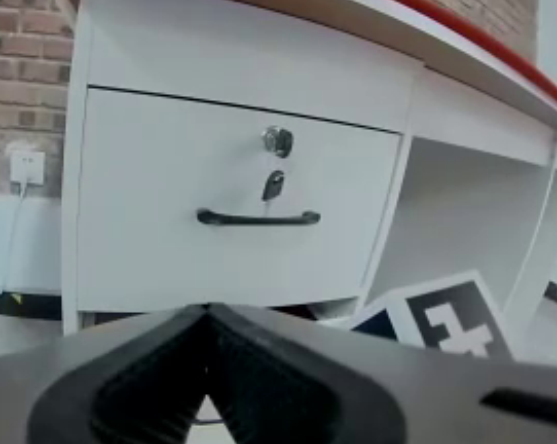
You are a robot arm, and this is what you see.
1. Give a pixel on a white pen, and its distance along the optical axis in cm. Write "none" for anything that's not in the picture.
none
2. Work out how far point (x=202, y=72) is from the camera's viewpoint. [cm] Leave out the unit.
20.0
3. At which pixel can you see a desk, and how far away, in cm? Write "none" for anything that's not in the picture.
(x=233, y=175), 24.5 cm
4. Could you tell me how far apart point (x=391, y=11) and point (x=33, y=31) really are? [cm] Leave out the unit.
75.4
